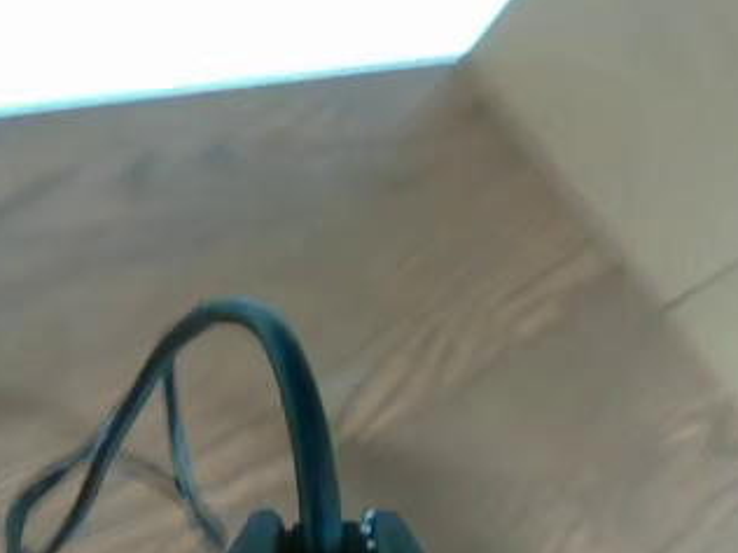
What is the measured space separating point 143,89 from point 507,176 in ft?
1.450

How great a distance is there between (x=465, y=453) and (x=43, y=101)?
0.438 meters

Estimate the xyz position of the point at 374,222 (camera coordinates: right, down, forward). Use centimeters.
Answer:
(0.5, -5.1, 72.1)

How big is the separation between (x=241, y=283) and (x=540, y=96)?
0.527 metres

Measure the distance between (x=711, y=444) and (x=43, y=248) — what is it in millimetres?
691

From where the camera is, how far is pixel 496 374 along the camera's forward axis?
27.43 inches

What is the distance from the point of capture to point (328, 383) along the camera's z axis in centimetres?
58.3

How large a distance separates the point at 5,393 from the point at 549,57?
2.399 ft

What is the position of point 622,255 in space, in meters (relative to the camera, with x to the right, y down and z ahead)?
(0.307, -0.025, 0.941)

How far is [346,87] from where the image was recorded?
32.56 inches

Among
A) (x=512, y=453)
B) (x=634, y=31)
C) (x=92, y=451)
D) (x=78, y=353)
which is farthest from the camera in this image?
(x=634, y=31)

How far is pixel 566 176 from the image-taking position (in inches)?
37.66

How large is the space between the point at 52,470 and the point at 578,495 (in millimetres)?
439

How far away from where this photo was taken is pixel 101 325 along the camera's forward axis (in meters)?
0.504

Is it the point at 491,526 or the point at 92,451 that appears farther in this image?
the point at 491,526

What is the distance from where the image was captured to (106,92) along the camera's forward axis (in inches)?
24.51

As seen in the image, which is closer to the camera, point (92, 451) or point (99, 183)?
point (92, 451)

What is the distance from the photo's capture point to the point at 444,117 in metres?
0.900

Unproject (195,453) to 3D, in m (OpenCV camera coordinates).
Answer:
(-0.114, 0.116, 0.490)

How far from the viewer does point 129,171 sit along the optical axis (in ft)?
1.942

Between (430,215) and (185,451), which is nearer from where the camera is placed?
(185,451)

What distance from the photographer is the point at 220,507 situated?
1.570 feet

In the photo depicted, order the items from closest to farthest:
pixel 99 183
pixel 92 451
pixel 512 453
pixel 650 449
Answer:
pixel 92 451 < pixel 99 183 < pixel 512 453 < pixel 650 449
